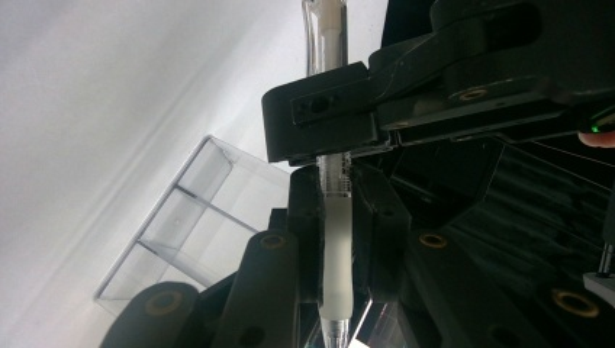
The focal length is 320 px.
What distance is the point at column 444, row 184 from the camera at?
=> 211.5 cm
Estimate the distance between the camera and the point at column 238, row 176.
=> 25.8 cm
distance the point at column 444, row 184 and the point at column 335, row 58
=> 222.1 cm
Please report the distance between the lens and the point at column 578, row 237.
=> 233.9 cm
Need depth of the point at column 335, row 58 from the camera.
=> 9.4 cm
